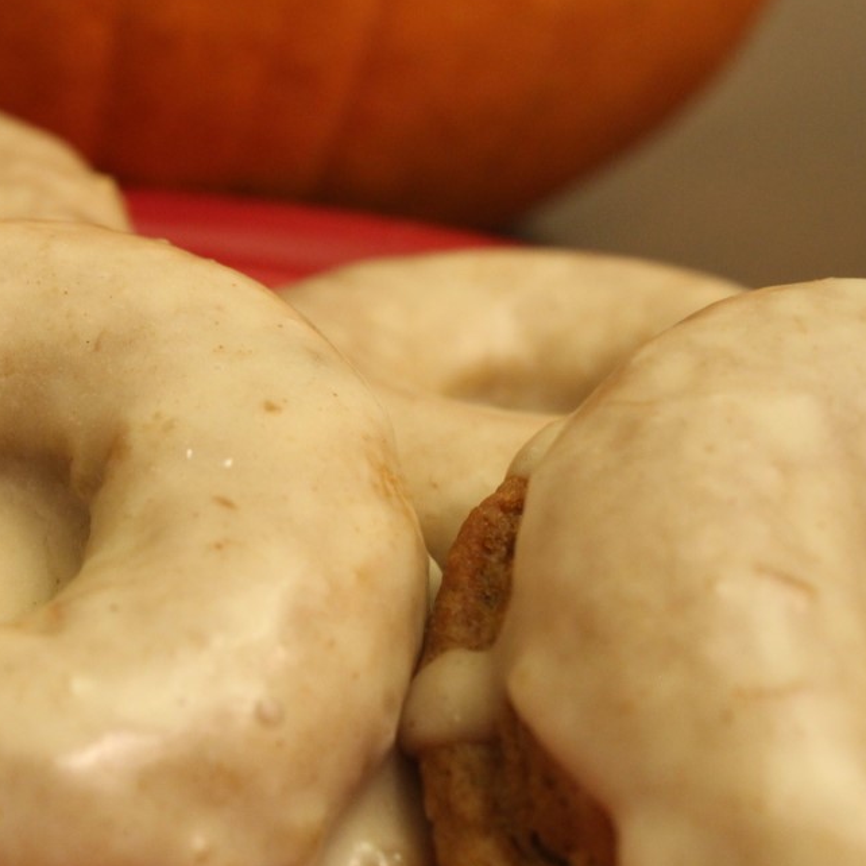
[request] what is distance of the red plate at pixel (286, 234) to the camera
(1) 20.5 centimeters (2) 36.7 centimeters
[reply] 2
